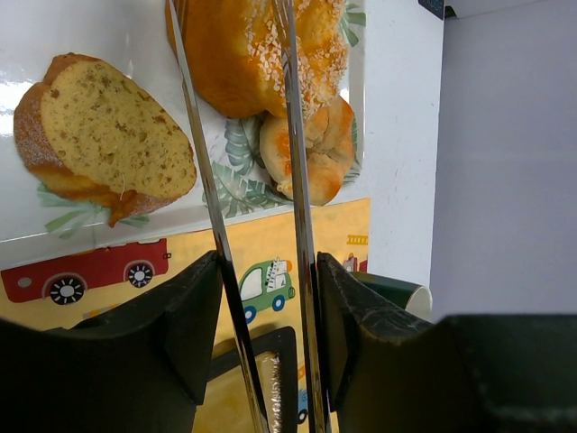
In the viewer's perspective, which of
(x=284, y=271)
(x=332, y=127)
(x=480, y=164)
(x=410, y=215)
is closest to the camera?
(x=332, y=127)

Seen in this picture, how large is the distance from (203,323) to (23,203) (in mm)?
152

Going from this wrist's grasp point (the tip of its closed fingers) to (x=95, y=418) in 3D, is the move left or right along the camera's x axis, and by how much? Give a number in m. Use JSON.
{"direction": "left", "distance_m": 0.025}

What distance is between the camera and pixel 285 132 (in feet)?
0.977

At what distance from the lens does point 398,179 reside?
0.549 metres

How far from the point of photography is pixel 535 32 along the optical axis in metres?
0.583

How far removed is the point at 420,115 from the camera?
58.3cm

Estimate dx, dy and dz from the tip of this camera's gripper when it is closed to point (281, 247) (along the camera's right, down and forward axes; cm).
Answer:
(0.5, 1.2, 21.9)

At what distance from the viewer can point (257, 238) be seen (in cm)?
34.1

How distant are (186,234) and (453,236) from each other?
2.014 feet

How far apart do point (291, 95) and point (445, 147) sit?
0.648 metres

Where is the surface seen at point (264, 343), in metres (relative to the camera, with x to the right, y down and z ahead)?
(-0.016, 0.116, 0.332)

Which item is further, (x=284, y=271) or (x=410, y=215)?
(x=410, y=215)

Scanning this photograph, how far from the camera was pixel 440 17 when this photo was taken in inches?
23.57

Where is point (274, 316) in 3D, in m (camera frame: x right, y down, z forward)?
(-0.008, 0.102, 0.374)

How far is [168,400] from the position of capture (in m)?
0.082

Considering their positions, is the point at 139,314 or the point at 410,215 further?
the point at 410,215

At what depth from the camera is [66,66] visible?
0.610ft

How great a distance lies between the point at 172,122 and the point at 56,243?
0.338 ft

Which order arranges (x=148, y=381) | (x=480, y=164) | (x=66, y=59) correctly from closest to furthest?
(x=148, y=381)
(x=66, y=59)
(x=480, y=164)

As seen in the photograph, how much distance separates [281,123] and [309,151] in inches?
1.84

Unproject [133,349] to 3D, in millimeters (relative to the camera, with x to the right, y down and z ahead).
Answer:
(-27, 24, 64)

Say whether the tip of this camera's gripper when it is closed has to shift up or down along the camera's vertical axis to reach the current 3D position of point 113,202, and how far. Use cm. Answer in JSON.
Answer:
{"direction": "up", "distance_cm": 2.8}

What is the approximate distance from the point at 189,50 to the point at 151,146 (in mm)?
74

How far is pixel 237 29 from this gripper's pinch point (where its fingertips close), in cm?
13.8

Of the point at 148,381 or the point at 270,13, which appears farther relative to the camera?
the point at 270,13

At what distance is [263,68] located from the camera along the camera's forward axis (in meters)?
0.213
